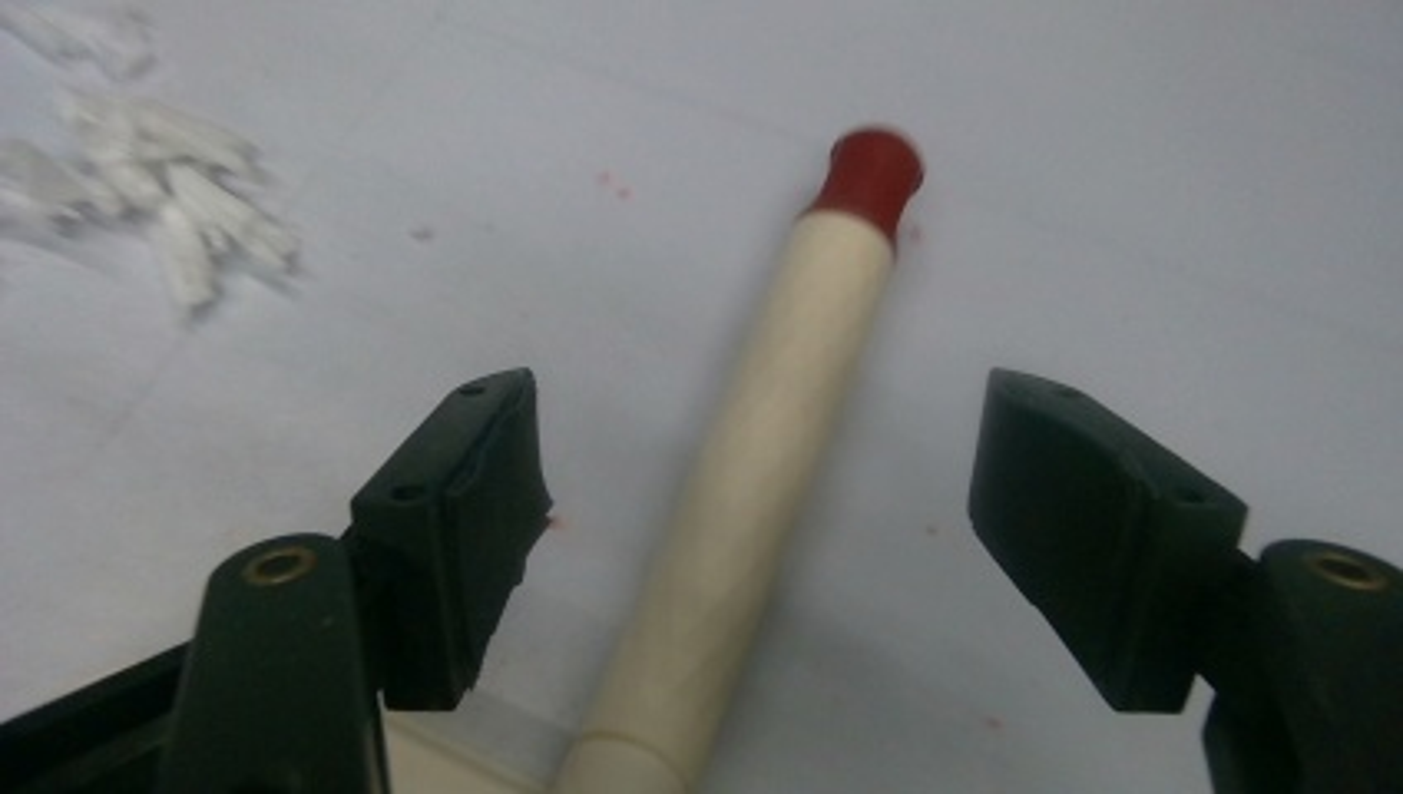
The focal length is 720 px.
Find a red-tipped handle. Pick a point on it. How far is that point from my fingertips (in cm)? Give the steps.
Where the fingertips would meet: pixel (756, 452), depth ≈ 11.2 cm
Red-tipped handle: pixel (875, 173), depth ≈ 15.6 cm
Forward = object depth − fingertip depth = 15.6 − 11.2 = 4.4 cm
Right of the fingertips ≈ 2.9 cm
Down from the fingertips ≈ -5.7 cm
Straight-line distance = √(forward² + right² + down²) = √(4.4² + 2.9² + (-5.7)²) = 7.8 cm
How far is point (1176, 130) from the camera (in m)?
0.20
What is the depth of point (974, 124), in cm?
18.9
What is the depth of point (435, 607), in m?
0.07
